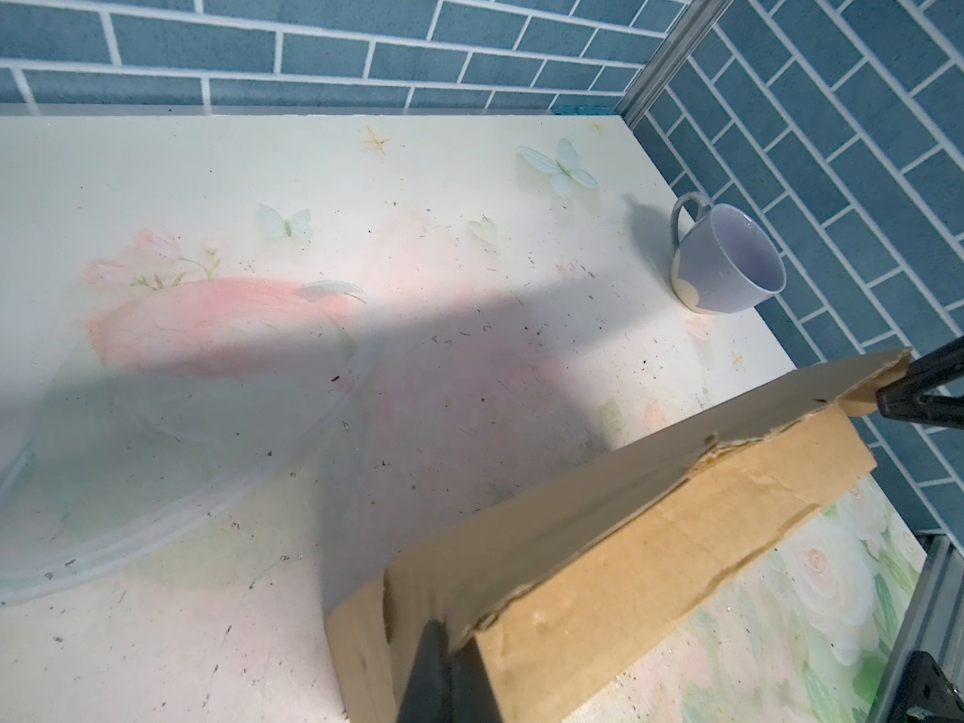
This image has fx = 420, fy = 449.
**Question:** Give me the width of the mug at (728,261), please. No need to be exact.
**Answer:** 12 cm.

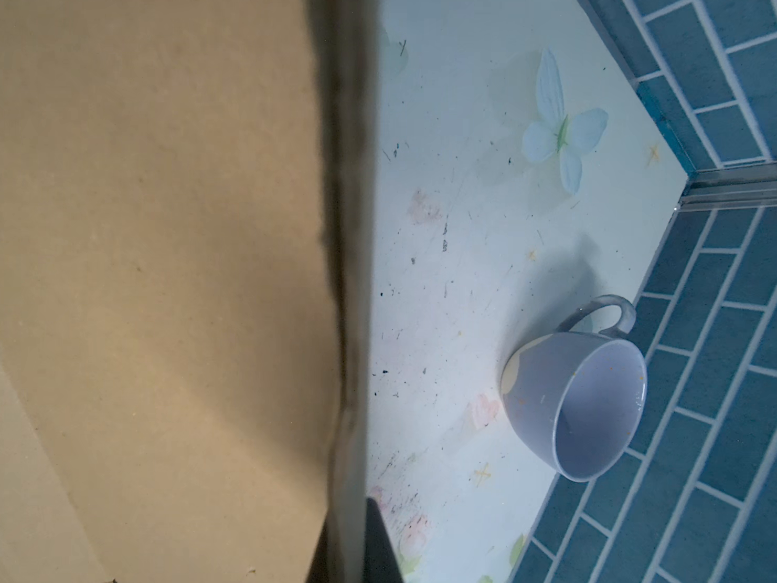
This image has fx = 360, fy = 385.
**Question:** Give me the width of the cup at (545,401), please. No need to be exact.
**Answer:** 12 cm.

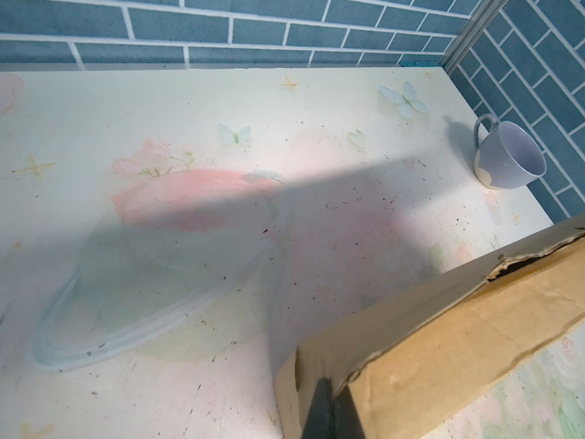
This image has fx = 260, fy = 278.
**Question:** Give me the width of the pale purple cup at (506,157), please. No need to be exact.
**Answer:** 12 cm.

